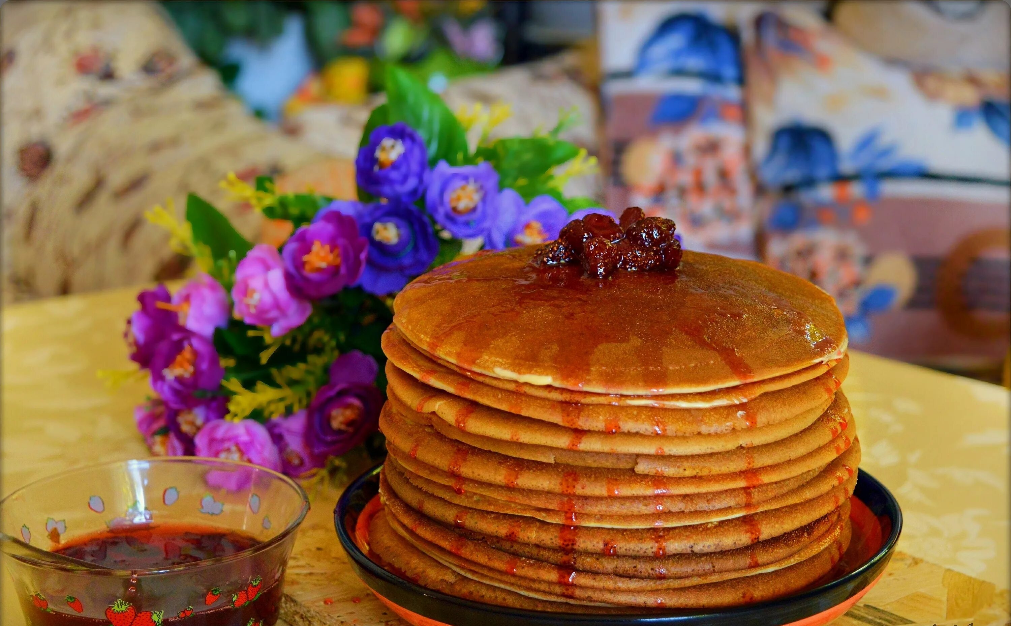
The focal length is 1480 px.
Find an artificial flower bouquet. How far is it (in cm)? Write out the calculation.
Location: (332, 285)
Opposite edges: (146, 439), (570, 115)
Span in the image = √((570 - 146)² + (439 - 115)²) = 534 px
Physical span ≈ 22.1 cm
Depth = focal length · physical span / span in the image = 1480 · 22.1 / 534 = 61.3 cm
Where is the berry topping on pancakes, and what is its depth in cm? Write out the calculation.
Location: (615, 244)
Opposite edges: (538, 251), (679, 242)
Span in the image = √((679 - 538)² + (251 - 242)²) = 141 px
Physical span ≈ 4.9 cm
Depth = focal length · physical span / span in the image = 1480 · 4.9 / 141 = 51.4 cm
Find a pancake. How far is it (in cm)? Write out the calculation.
Location: (577, 476)
Opposite edges: (387, 440), (836, 456)
Span in the image = √((836 - 387)² + (456 - 440)²) = 449 px
Physical span ≈ 13.6 cm
Depth = focal length · physical span / span in the image = 1480 · 13.6 / 449 = 44.8 cm
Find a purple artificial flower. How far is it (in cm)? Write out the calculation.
Location: (390, 242)
Opposite edges: (344, 200), (418, 274)
Span in the image = √((418 - 344)² + (274 - 200)²) = 105 px
Physical span ≈ 4.3 cm
Depth = focal length · physical span / span in the image = 1480 · 4.3 / 105 = 60.6 cm
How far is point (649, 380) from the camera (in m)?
0.436
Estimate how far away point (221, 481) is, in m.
0.526
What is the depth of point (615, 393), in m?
0.435
